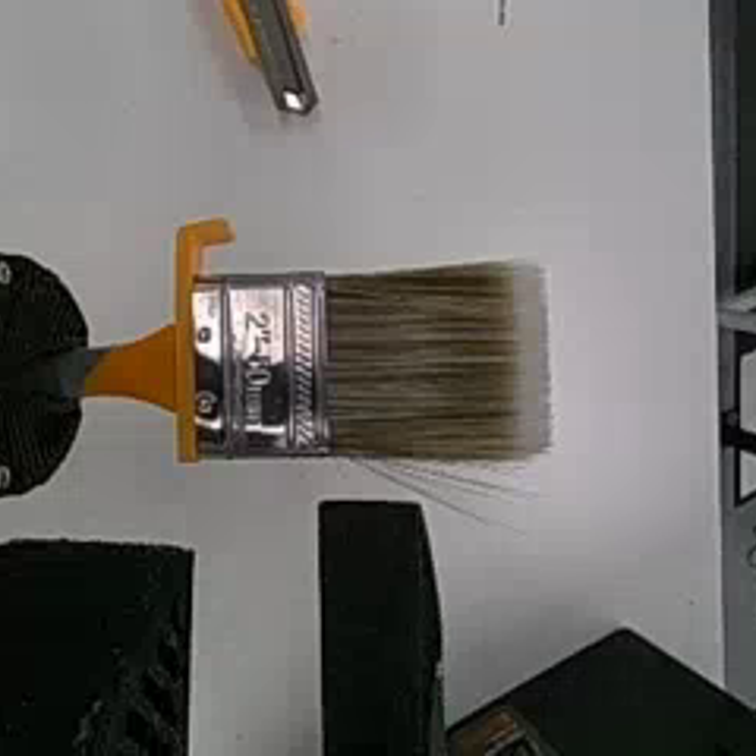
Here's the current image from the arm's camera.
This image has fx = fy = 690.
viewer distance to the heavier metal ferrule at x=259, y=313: 18 centimetres
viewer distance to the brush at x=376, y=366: 18 centimetres
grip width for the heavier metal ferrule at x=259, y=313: 3 centimetres
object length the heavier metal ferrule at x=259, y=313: 5 centimetres
